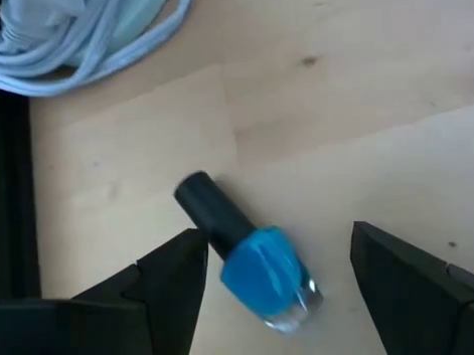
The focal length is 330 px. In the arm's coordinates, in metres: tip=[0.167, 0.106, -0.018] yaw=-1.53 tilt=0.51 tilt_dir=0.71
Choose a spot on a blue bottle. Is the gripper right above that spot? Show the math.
Blue bottle: pixel (263, 275)
Spot straight below the gripper: (280, 234)
Offset right in the image ≈ -0.001 m
Offset up in the image ≈ -0.010 m
Image right, in the arm's axes = (cos(yaw), sin(yaw)) = (cos(-1.53), sin(-1.53)) = (0.041, -0.999)
Image up, in the arm's axes = (-sin(yaw), cos(yaw)) = (0.999, 0.041)
Move = offset right × image right + offset up × image up = -0.001 × (0.041, -0.999) + (-0.010) × (0.999, 0.041) = (-0.010, 0.001) m
Goal = tip + move = (0.167, 0.106) + (-0.010, 0.001) = (0.157, 0.107) m
Length of the move = √((-0.010)² + 0.001²) = 0.010 m
Lined up (within 0.02 m)? 0.010 < 0.02, so yes
